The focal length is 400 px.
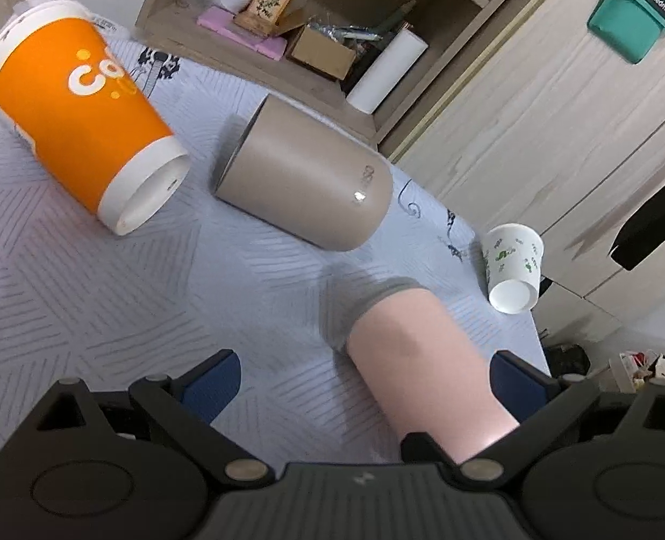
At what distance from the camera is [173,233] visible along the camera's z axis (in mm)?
221

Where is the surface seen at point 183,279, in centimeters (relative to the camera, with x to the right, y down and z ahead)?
(-8.1, 0.6, 20.7)

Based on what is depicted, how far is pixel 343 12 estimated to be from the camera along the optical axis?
74.0 cm

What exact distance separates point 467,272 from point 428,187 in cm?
34.0

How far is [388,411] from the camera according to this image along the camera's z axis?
0.202m

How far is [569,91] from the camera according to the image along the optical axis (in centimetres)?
52.8

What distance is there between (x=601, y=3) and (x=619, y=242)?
0.494 metres

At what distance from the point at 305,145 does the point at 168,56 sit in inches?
6.82

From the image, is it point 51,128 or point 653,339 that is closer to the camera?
point 51,128

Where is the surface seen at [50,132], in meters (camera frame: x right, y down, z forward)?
(-0.143, -0.067, 0.155)

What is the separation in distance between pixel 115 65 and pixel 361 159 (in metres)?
0.160

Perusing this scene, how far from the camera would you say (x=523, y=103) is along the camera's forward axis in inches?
21.91

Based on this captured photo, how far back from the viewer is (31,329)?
0.144 metres

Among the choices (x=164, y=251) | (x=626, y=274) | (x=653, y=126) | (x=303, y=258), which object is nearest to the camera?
(x=164, y=251)

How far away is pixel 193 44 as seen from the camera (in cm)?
54.5

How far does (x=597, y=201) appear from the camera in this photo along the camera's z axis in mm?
705

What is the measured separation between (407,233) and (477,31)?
42.7 cm

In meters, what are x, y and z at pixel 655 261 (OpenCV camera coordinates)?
(0.925, -0.018, 0.880)

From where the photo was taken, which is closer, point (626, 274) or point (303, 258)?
point (303, 258)

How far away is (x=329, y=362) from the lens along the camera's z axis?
0.230 metres

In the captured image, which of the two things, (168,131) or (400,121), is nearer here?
(168,131)

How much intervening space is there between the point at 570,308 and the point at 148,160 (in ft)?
3.855

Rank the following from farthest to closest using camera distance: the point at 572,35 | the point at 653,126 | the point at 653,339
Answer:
the point at 653,339 → the point at 653,126 → the point at 572,35
